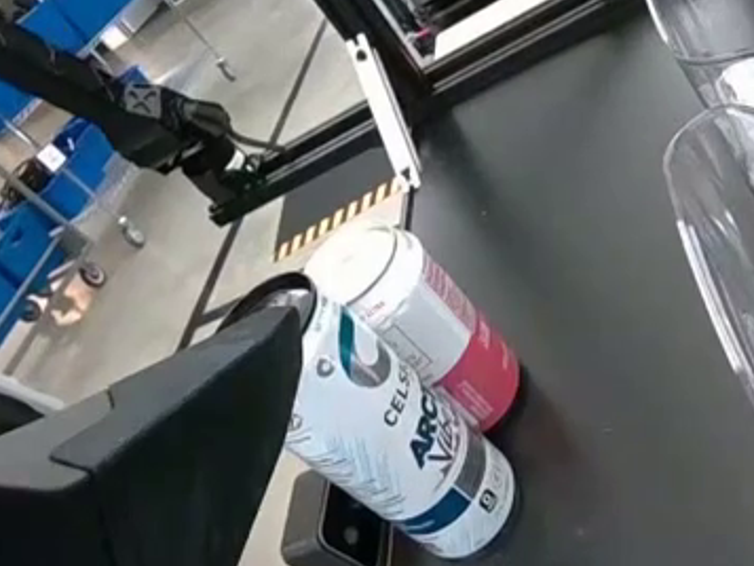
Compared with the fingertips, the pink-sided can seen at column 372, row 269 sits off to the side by 5.5 cm to the left.
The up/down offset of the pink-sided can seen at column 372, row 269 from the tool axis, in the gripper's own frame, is 7.7 cm down.
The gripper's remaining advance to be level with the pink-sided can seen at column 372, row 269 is 18.5 cm.
